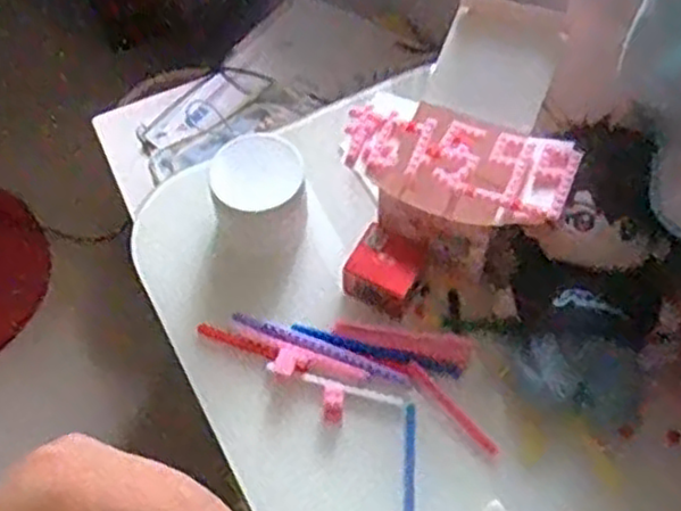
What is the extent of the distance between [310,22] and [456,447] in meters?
0.645

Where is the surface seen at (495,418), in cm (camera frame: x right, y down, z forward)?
(11.5, 12.1, 61.5)

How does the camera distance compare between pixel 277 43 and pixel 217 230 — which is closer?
pixel 217 230

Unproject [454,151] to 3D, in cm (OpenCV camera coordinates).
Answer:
(8.6, -7.8, 62.4)

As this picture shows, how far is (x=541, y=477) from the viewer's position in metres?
0.595

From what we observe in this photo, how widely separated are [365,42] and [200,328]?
1.846 ft

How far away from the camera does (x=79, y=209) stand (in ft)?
3.098

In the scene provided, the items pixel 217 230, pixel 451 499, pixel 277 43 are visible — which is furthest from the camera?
pixel 277 43

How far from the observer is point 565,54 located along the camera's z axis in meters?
0.644

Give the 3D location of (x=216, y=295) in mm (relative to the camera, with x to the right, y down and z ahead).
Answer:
(-102, 33, 670)

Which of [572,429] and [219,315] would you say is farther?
[219,315]

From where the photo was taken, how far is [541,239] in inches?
24.66

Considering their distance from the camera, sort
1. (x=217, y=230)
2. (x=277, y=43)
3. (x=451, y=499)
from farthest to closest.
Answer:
(x=277, y=43) → (x=217, y=230) → (x=451, y=499)

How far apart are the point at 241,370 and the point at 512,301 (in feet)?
0.714

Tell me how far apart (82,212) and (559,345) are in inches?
23.07

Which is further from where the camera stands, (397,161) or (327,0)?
(327,0)

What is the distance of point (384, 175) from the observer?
626 millimetres

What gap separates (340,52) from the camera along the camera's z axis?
107.8cm

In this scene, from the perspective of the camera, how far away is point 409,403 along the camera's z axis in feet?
2.060

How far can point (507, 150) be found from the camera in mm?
616

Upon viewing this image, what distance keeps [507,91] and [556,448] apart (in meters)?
0.279

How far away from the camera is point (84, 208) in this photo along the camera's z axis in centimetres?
95.6

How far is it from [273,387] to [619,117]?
33.5 cm
